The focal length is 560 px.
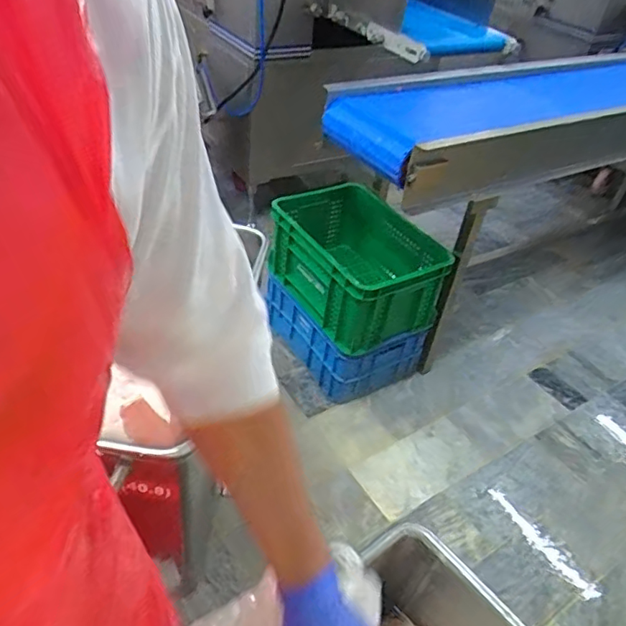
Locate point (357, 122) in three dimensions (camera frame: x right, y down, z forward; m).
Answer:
(0.116, -0.501, 1.463)

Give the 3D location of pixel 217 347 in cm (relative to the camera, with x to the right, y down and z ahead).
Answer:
(-6.8, 2.4, 39.3)

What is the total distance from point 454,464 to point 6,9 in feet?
5.24

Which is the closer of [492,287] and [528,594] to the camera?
[528,594]

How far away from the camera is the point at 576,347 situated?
2014 mm

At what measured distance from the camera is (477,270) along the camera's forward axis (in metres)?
2.47

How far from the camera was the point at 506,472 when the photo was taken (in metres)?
1.57

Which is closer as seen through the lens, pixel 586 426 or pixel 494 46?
pixel 586 426

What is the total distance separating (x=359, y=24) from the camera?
1900 millimetres

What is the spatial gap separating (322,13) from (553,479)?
175.8 cm

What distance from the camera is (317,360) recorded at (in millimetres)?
1750

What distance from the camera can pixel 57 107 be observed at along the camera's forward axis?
168 mm

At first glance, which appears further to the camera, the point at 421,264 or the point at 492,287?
the point at 492,287

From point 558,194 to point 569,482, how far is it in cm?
139.4

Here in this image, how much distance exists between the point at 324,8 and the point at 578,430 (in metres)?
1.68

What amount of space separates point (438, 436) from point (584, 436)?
434 mm

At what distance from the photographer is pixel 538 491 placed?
1512mm

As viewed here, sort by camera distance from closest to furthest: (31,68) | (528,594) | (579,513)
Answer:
(31,68) < (528,594) < (579,513)

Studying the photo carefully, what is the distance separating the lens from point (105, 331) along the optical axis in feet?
0.72

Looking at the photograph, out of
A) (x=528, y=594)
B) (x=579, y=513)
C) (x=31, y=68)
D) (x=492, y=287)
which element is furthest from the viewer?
(x=492, y=287)

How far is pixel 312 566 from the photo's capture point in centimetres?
44.8

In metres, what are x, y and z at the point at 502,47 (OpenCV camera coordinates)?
(0.641, -0.901, 1.885)

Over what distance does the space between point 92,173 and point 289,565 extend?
37.2cm
